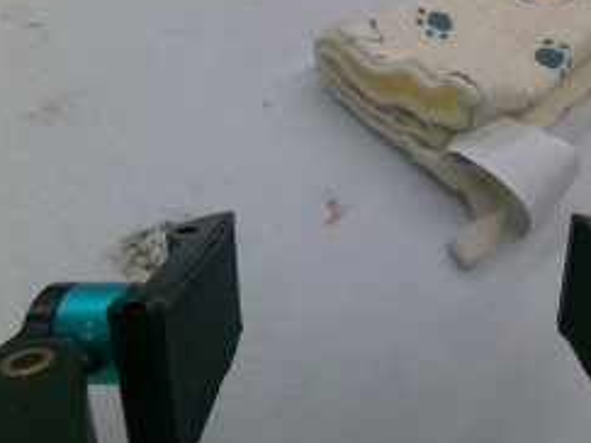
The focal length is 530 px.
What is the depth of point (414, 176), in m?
0.18
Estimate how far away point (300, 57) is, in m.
0.21
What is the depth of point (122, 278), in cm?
14.7
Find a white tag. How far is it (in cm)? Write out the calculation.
Position in the image: (526, 156)
Endpoints: (487, 124), (558, 200)
Apparent size = sqrt((558 - 487)^2 + (200 - 124)^2) = 104 px
Real size ≈ 3.3 cm
Distance from the camera = focal length * real size / apparent size = 530 * 3.3 / 104 = 16.8 cm
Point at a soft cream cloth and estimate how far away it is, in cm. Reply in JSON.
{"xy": [502, 45], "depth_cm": 19.0}
